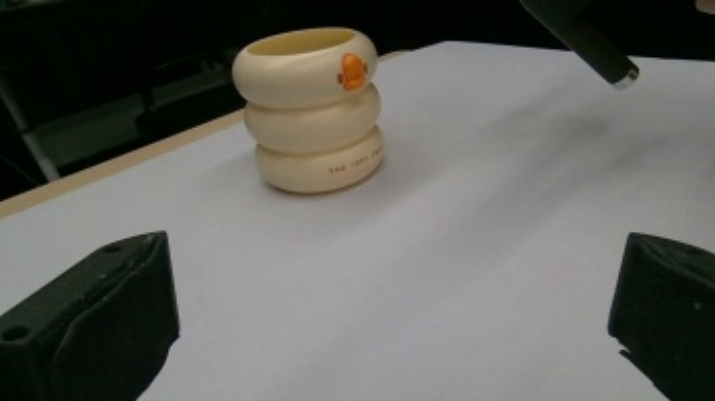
The width across the cup at (x=303, y=70) works out to 10 cm.
As far as I can tell, the cup at (x=303, y=70) is 28 cm from the camera.
